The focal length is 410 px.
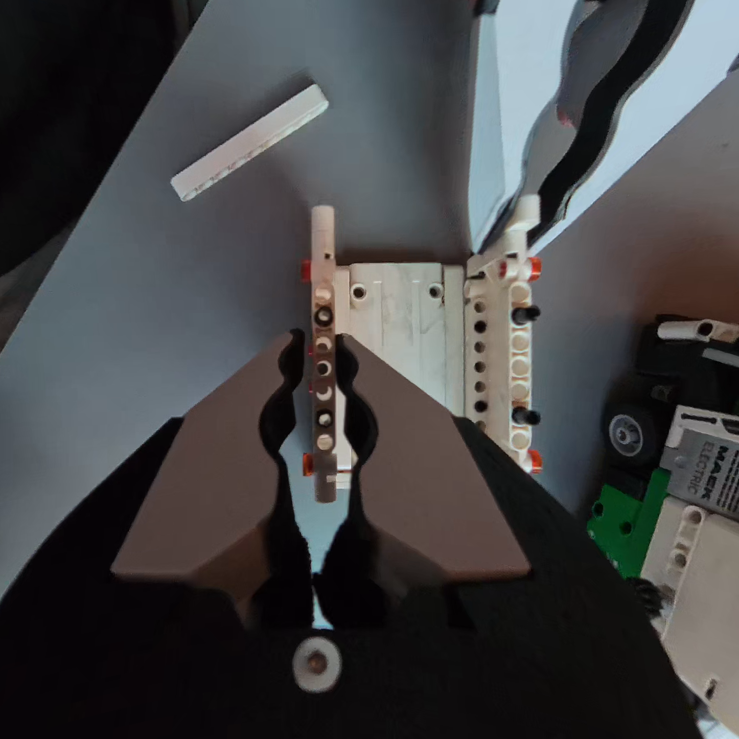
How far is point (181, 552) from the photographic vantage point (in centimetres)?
6.2

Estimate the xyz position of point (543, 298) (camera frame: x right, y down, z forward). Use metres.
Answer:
(0.075, -0.031, 0.195)

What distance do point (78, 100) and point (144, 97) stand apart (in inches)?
1.47

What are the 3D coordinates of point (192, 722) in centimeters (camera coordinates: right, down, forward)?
(-1.9, 3.8, 4.2)

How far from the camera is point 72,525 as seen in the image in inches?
2.53

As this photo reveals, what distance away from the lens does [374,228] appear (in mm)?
181

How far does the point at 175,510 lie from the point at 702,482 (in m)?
0.169

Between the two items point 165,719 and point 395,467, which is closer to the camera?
point 165,719

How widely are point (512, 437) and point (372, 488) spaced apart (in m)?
0.077

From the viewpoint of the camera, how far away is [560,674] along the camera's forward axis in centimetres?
5.4

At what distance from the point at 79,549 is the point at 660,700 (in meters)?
0.083

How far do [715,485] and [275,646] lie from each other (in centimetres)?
16.0

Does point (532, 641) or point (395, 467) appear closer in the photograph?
point (532, 641)

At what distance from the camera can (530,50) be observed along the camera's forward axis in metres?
0.112

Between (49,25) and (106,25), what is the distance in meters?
0.032

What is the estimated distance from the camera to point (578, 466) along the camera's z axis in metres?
0.206

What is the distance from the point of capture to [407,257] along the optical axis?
0.605ft

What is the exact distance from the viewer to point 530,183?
188mm

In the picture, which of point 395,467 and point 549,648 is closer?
point 549,648

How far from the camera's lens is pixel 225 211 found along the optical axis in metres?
0.171

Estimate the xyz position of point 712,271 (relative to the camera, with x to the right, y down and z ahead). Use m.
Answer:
(0.150, -0.043, 0.204)
